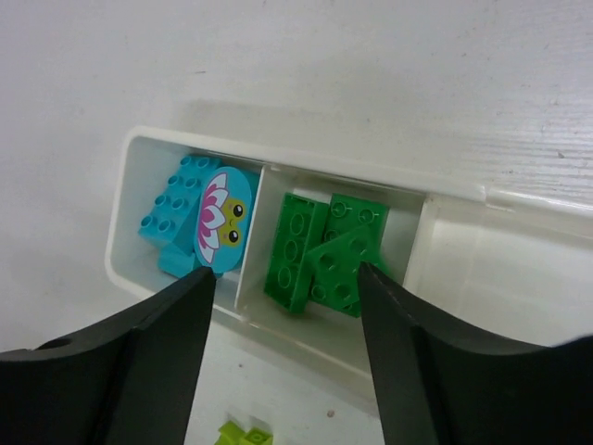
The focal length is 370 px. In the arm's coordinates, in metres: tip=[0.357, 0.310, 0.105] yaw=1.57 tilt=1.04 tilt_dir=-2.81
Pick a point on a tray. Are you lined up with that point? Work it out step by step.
Tray: at (130, 199)
Spot straight below the gripper: (331, 268)
Gap right in the image ≈ -0.122 m
Gap up in the image ≈ 0.042 m
Image right, in the arm's axes = (cos(yaw), sin(yaw)) = (cos(1.57), sin(1.57)) = (0.001, 1.000)
Image up, in the arm's axes = (-sin(yaw), cos(yaw)) = (-1.000, 0.001)
Move = gap right × image right + gap up × image up = -0.122 × (0.001, 1.000) + 0.042 × (-1.000, 0.001) = (-0.042, -0.122) m
Target = tip + move = (0.357, 0.310) + (-0.042, -0.122) = (0.315, 0.188) m
Distance to move = √((-0.042)² + (-0.122)²) = 0.129 m
Lined up (within 0.02 m)? 0.129 ≥ 0.02, so no
